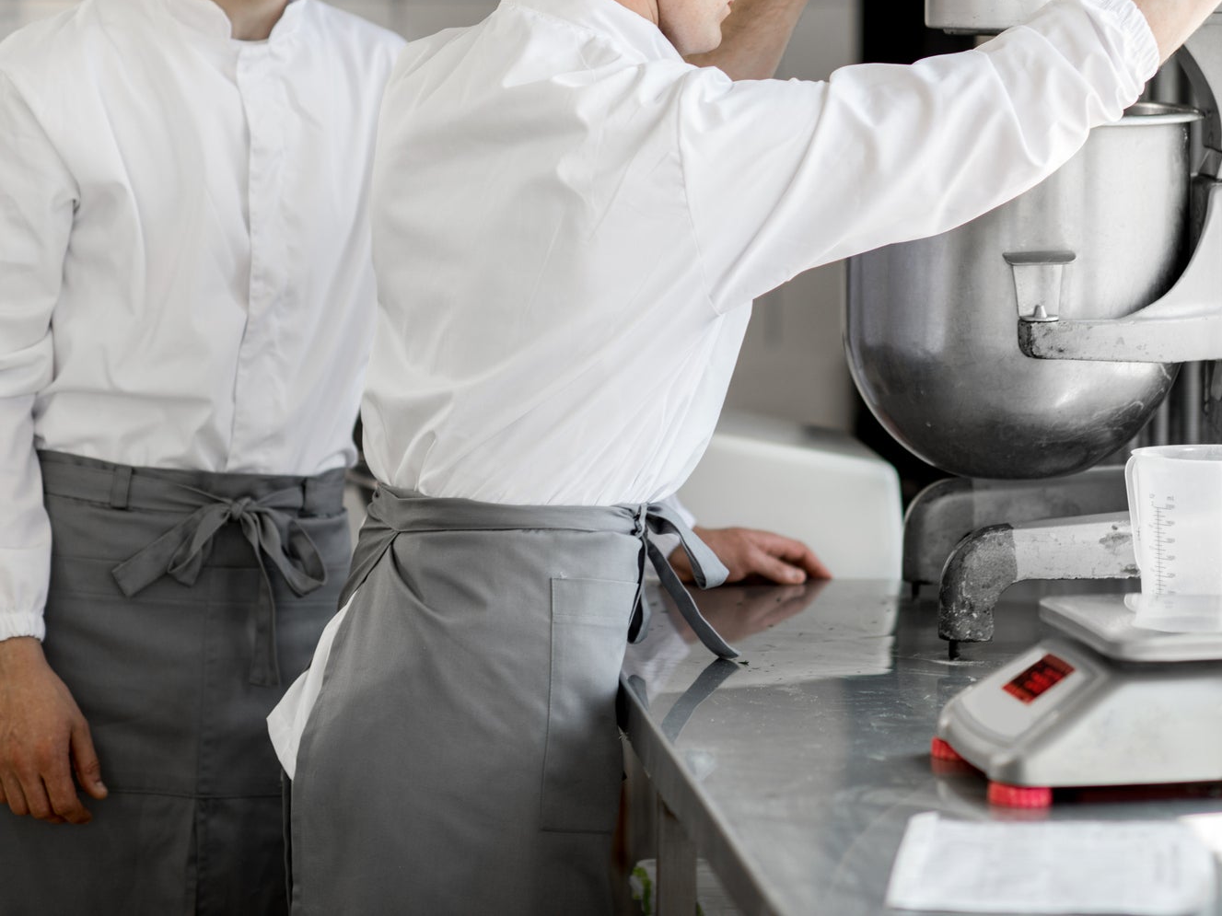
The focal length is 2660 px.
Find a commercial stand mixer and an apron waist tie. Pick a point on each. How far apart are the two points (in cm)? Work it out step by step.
Commercial stand mixer: at (1121, 280), depth: about 251.0 cm
Apron waist tie: at (547, 518), depth: about 234.4 cm
Offset in the image plane: about 56.6 cm
Depth offset = 251.0 - 234.4 = 16.6 cm
Distance = sqrt(offset in the image plane^2 + depth offset^2) = sqrt(56.6^2 + 16.6^2) = 59.0 cm
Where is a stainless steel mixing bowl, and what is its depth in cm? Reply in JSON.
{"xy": [972, 309], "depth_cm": 249.5}
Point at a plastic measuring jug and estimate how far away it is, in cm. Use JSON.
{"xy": [1216, 518], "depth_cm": 222.5}
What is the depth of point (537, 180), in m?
2.263
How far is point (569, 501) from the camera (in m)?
2.344
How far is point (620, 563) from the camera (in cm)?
236.4
